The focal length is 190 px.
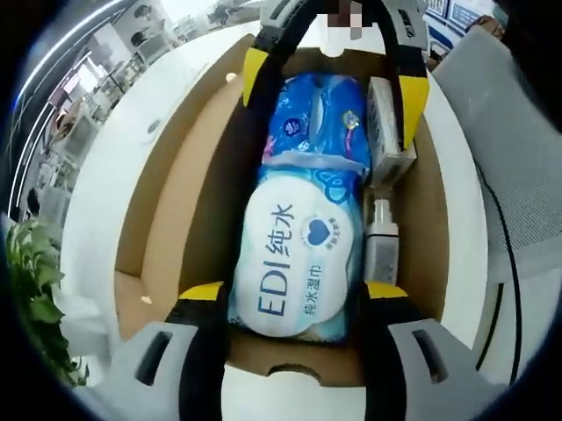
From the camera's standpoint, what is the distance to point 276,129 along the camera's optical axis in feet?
0.544

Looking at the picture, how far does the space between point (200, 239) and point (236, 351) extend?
76mm

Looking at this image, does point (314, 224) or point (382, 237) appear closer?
point (314, 224)

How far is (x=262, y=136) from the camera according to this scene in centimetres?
18.0

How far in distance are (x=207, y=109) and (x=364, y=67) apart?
22.8 centimetres

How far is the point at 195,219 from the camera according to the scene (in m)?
0.105

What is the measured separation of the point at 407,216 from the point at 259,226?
0.120m

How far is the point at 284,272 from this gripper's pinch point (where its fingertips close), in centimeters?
1.6

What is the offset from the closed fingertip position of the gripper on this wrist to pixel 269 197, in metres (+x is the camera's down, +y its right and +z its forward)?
(-0.054, -0.011, 0.003)

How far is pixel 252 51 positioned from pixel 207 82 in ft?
0.581

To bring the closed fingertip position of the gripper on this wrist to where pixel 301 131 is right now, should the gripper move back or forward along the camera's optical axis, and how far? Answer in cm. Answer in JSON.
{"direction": "forward", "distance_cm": 3.1}

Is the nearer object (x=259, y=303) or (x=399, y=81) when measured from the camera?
(x=399, y=81)

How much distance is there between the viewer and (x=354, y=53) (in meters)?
0.150

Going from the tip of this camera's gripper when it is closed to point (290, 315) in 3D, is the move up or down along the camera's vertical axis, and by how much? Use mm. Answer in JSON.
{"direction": "down", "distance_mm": 20}

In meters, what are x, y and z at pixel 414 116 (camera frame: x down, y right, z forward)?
(-0.052, 0.075, 0.084)

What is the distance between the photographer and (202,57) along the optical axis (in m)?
0.405

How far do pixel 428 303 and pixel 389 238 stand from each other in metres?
0.070

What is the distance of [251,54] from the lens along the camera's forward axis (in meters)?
0.102

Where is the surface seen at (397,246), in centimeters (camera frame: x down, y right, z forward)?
(3.6, 9.0, 13.3)

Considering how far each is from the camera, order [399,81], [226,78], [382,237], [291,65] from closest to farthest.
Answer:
[399,81]
[382,237]
[291,65]
[226,78]

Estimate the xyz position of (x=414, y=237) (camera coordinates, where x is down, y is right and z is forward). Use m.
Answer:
(0.026, 0.096, 0.116)

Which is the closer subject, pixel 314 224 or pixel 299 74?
pixel 314 224

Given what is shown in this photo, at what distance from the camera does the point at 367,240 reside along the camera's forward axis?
0.475ft

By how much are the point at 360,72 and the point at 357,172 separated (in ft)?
0.446

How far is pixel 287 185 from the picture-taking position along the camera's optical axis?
0.422 feet

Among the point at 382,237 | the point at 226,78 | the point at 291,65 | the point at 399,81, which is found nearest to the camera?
the point at 399,81

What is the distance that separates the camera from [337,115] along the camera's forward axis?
0.508 feet
